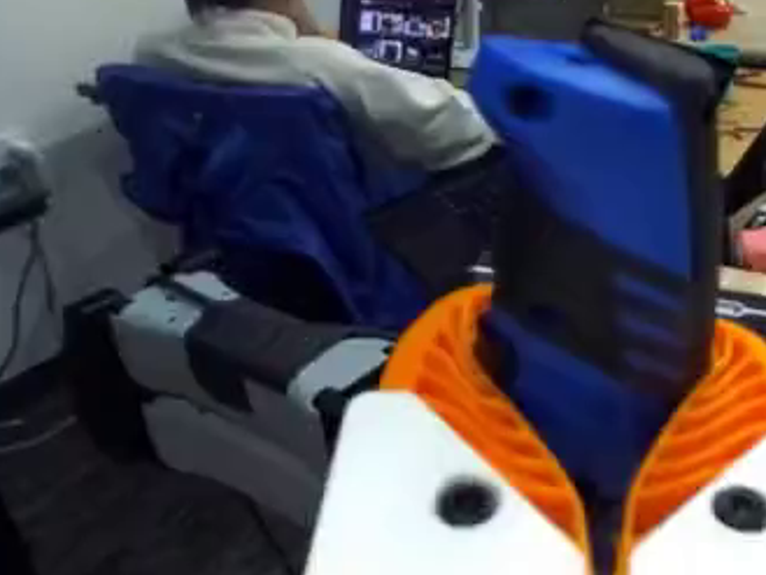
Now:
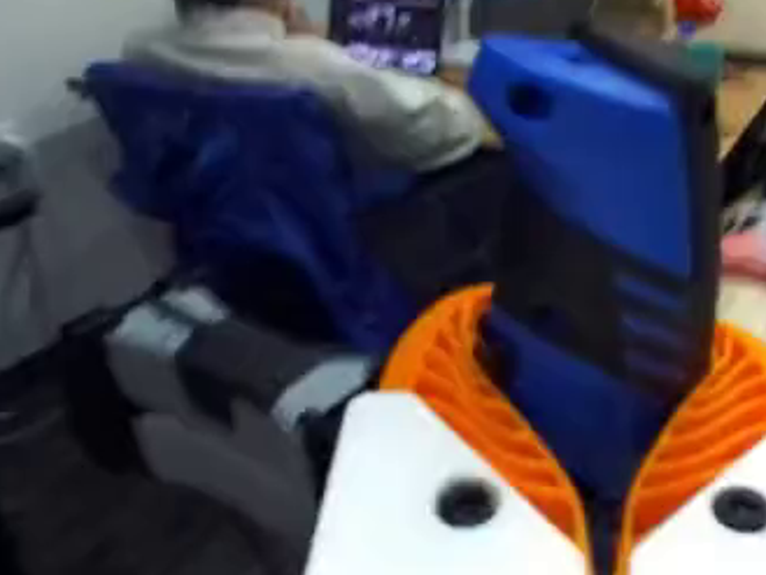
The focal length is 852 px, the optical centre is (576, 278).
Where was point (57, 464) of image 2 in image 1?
[66, 472]
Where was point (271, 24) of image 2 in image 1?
[283, 25]
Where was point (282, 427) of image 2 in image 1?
[300, 405]
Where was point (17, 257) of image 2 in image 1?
[30, 261]
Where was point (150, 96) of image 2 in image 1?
[162, 97]
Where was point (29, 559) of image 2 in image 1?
[37, 568]
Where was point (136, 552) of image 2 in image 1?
[145, 561]
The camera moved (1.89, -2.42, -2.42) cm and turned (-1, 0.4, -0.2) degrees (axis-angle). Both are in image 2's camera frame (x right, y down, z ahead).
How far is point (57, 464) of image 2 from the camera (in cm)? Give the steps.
In image 1: (66, 472)
Lens distortion: small
Corrected for the turn = (66, 472) rotated by (1, -0.4, 0.2) degrees = (59, 455)
Parallax in y = 455 − 464 = -9 px, too small to triangulate
Depth by eye ≈ 202.2 cm
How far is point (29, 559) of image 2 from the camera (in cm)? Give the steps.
In image 1: (37, 568)
Lens distortion: small
Corrected for the turn = (37, 568) rotated by (1, -0.4, 0.2) degrees = (31, 551)
Parallax in y = 551 − 559 = -8 px, too small to triangulate
Depth by eye ≈ 177.3 cm
